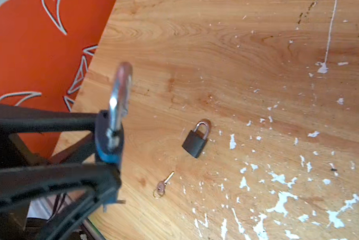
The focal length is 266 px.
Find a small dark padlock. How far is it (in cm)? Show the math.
Pixel: (196, 139)
Edges: (189, 153), (206, 119)
Span in pixels = sqrt((206 - 189)**2 + (153 - 119)**2) = 38 px
Physical span ~ 5.4 cm
Depth = focal length * physical span / span in pixels = 266 * 5.4 / 38 = 37.8 cm
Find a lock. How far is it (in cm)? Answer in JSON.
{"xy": [109, 141], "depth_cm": 13.6}
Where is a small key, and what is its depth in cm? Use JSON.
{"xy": [163, 183], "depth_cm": 42.4}
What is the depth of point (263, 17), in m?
0.400
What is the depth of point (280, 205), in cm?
30.5
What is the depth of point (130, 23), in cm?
64.4
